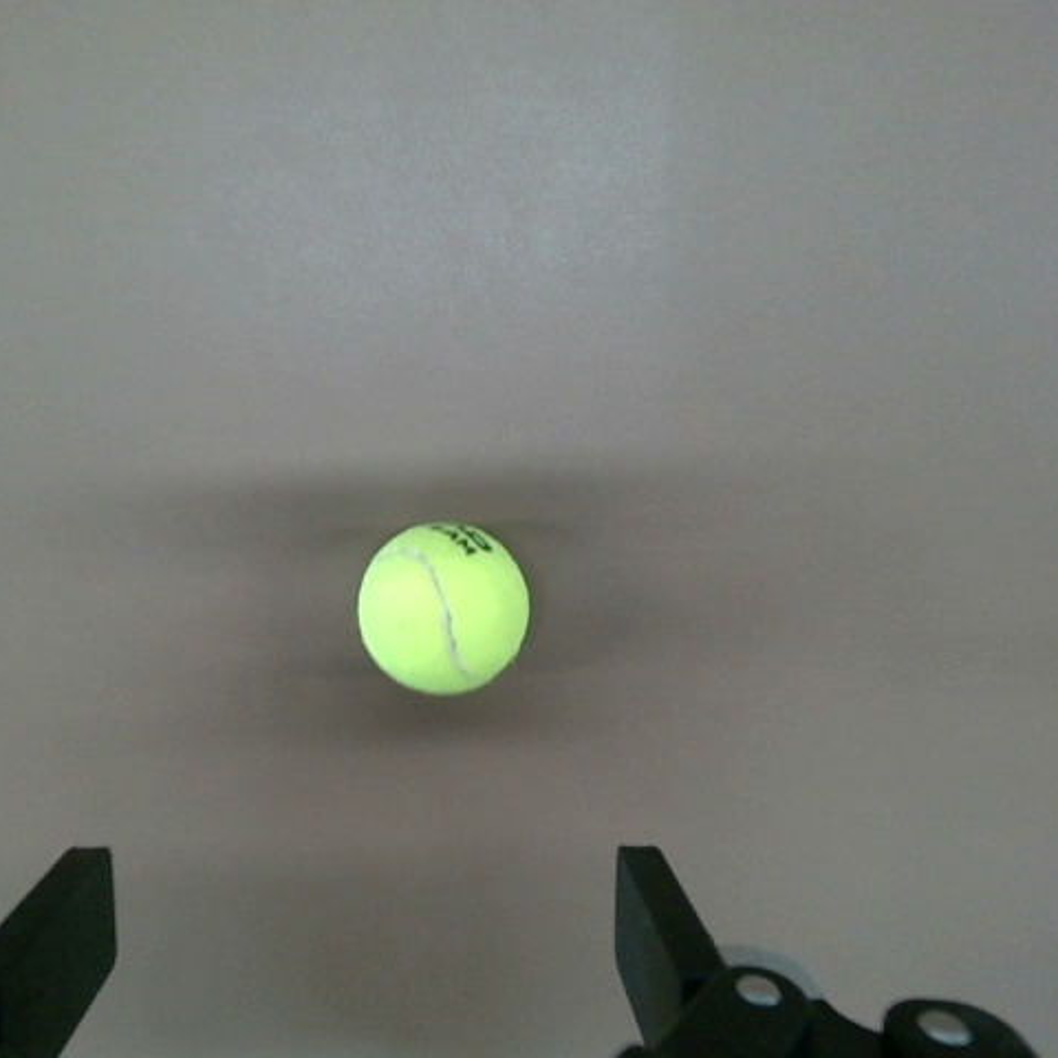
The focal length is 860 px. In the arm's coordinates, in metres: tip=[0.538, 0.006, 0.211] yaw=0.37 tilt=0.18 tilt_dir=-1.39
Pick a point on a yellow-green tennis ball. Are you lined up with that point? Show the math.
Yellow-green tennis ball: pixel (441, 607)
Going straight down, the gripper lands at: (406, 598)
Gap right in the image ≈ 0.013 m
Gap up in the image ≈ -0.002 m
Image right, in the arm's axes = (cos(yaw), sin(yaw)) = (cos(0.37), sin(0.37)) = (0.932, 0.362)
Image up, in the arm's axes = (-sin(yaw), cos(yaw)) = (-0.362, 0.932)
Move = gap right · image right + gap up · image up = 0.013 · (0.932, 0.362) + (-0.002) · (-0.362, 0.932) = (0.013, 0.003) m
Goal = tip + move = (0.538, 0.006) + (0.013, 0.003) = (0.551, 0.009) m
Length of the move = √(0.013² + 0.003²) = 0.013 m
Lined up (within 0.02 m)? 0.013 < 0.02, so yes
